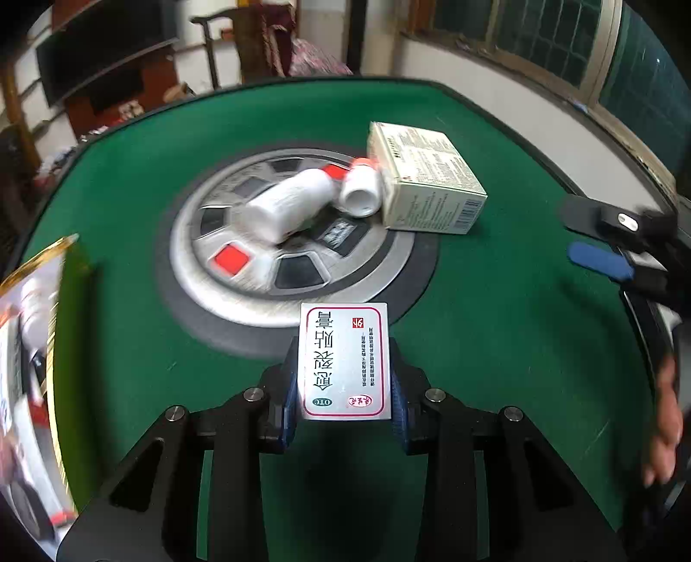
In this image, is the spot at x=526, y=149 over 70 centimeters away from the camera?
no
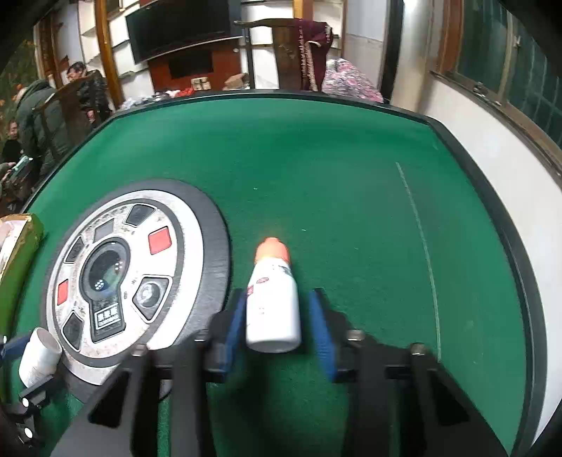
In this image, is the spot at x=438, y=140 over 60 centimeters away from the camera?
no
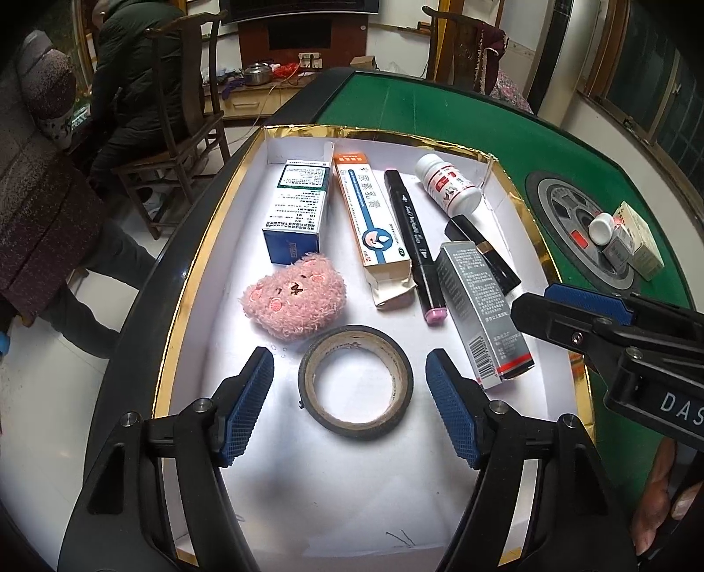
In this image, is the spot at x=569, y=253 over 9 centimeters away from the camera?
yes
